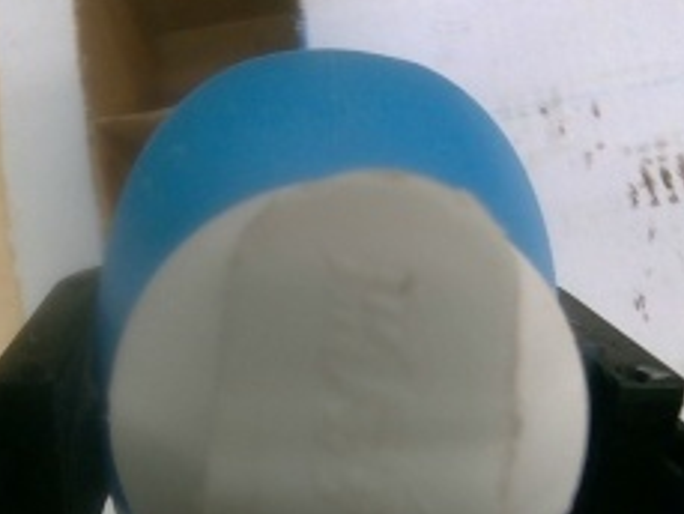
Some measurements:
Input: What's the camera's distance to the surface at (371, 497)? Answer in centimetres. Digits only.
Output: 6.0
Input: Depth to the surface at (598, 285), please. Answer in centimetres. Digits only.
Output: 44.4
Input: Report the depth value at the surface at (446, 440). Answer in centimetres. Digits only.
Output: 6.2
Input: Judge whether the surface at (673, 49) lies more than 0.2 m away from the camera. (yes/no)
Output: Yes
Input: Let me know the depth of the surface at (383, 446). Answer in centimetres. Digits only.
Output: 6.1
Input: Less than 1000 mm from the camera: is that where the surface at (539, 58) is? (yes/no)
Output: Yes
